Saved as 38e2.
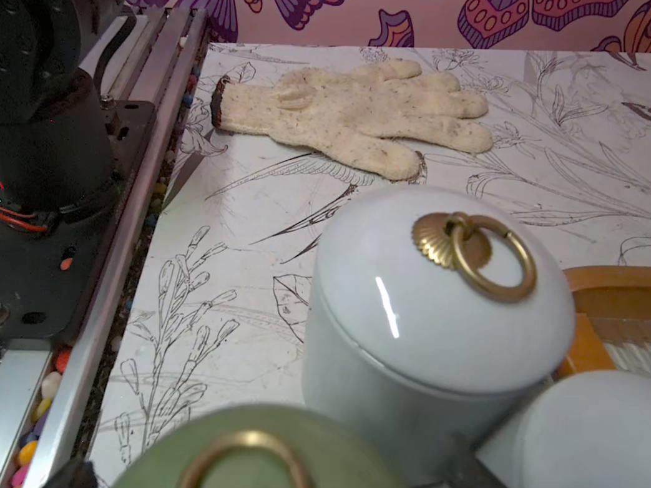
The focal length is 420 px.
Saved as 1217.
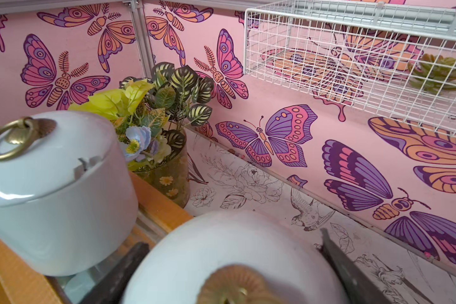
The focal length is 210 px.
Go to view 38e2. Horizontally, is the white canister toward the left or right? right
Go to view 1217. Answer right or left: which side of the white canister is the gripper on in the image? right
